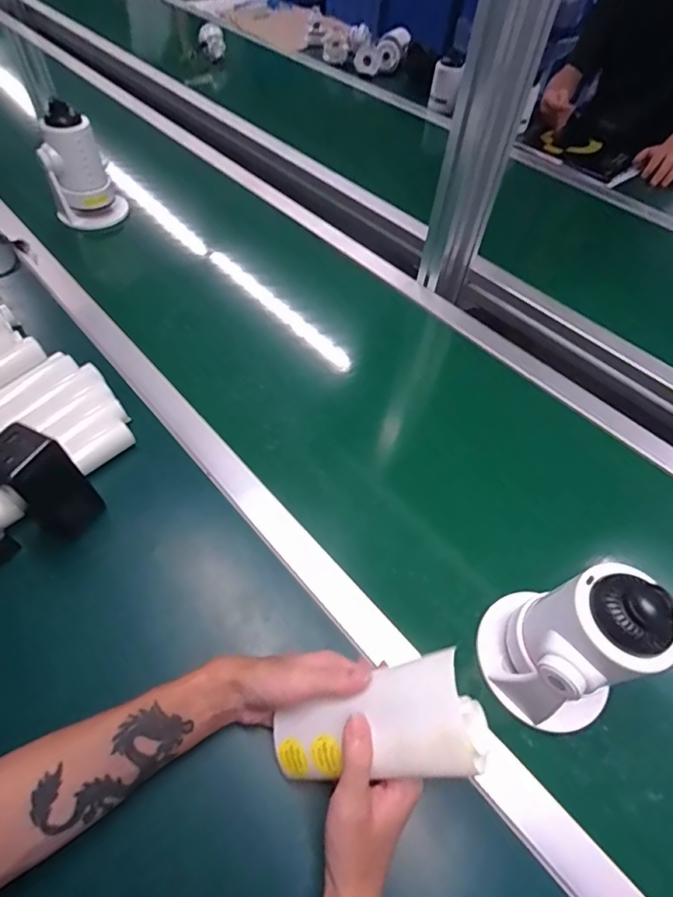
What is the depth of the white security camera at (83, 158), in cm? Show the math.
Edges: (49, 100), (109, 229)
Actual size ≈ 24.4 cm
Size in pixels = √((109 − 49)² + (229 − 100)²) = 142 px
Focal length ≈ 460 px
Distance = focal length × actual size / size in pixels = 460 × 24.4 / 142 = 79.0 cm
